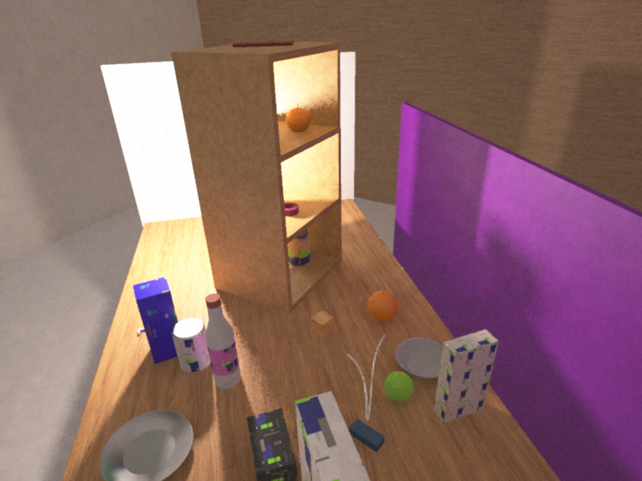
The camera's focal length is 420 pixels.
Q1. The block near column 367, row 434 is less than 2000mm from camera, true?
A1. yes

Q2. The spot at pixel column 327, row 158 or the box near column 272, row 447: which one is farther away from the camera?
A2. spot at pixel column 327, row 158

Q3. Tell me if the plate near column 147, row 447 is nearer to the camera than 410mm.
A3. no

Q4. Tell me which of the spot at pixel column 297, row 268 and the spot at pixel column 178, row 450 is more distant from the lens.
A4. spot at pixel column 297, row 268

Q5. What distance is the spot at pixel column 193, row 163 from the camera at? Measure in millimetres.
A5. 1099

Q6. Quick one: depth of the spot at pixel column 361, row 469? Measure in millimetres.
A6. 532

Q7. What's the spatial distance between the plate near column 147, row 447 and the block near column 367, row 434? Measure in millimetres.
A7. 428

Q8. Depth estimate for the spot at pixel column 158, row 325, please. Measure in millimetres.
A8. 978

